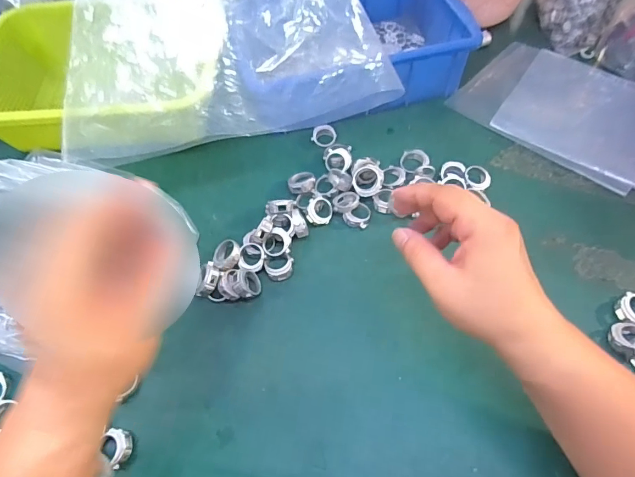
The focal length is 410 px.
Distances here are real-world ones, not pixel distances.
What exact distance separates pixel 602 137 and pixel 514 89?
0.337 feet

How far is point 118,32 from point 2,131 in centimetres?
15.7

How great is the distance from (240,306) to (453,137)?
0.281m

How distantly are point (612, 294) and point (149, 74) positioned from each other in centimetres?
45.9

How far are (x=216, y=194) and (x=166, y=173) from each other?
59mm

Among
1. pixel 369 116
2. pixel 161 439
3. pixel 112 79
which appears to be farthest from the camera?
pixel 369 116

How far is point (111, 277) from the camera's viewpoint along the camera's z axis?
0.205m

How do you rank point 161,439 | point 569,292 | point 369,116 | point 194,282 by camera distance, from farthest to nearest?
point 369,116
point 569,292
point 161,439
point 194,282

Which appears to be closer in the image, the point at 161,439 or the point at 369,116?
the point at 161,439

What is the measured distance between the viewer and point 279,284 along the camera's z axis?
359 millimetres

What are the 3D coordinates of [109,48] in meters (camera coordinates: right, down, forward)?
(-0.217, -0.197, 0.425)

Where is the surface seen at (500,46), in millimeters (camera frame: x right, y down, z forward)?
(225, -237, 504)

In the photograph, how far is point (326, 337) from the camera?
0.334m

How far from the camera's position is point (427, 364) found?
0.314 metres

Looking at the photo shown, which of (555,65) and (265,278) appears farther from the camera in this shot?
(555,65)

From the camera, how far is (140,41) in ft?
1.405

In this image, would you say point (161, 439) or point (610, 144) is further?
point (610, 144)

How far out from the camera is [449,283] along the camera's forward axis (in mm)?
246

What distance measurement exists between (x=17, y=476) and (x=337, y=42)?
413 millimetres

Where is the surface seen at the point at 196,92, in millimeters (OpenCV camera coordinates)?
(-114, -138, 387)

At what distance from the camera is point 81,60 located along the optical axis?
0.417 metres

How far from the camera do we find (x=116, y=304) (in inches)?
8.16

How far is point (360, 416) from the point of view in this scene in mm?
300
